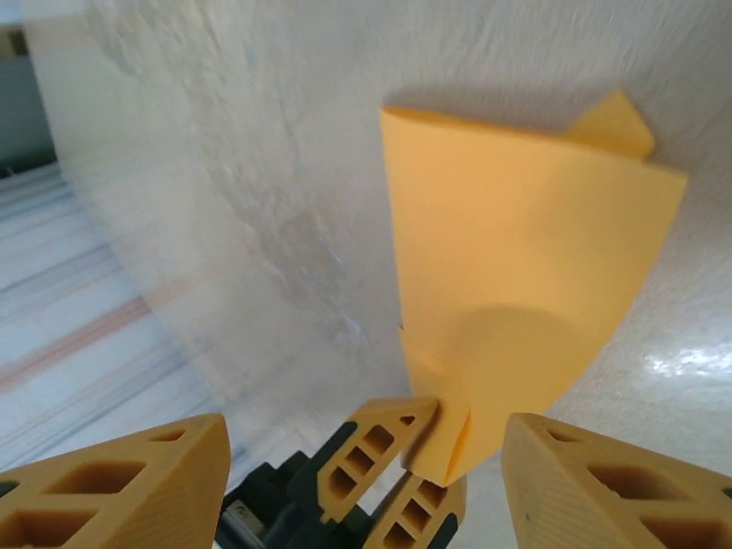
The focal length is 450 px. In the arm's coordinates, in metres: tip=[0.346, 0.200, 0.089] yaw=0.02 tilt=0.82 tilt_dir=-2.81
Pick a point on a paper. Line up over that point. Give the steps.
Paper: pixel (514, 263)
Going straight down, the gripper lands at: (539, 278)
Gap right in the image ≈ -0.008 m
Gap up in the image ≈ 0.001 m
Image right, in the arm's axes = (cos(yaw), sin(yaw)) = (cos(0.02), sin(0.02)) = (1.000, 0.020)
Image up, in the arm's axes = (-sin(yaw), cos(yaw)) = (-0.020, 1.000)
Move = gap right × image right + gap up × image up = -0.008 × (1.000, 0.020) + 0.001 × (-0.020, 1.000) = (-0.008, 0.001) m
Target = tip + move = (0.346, 0.200) + (-0.008, 0.001) = (0.338, 0.201) m
Distance to move = √((-0.008)² + 0.001²) = 0.008 m
Lined up before the move (within 0.02 m)? 0.008 < 0.02, so yes
